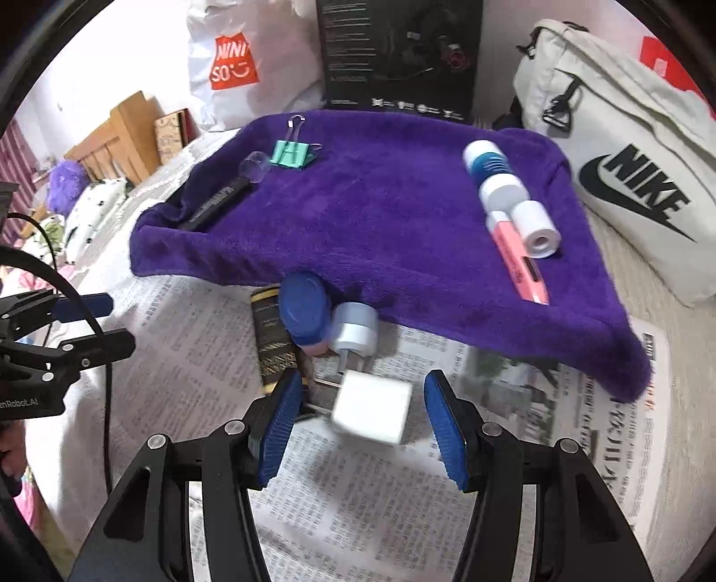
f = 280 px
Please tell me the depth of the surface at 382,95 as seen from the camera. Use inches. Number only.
11.6

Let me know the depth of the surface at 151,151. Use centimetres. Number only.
55.3

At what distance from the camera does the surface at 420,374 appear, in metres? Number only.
0.135

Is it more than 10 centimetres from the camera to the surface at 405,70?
yep

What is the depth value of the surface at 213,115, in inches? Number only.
12.2

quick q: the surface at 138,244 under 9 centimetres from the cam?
nope

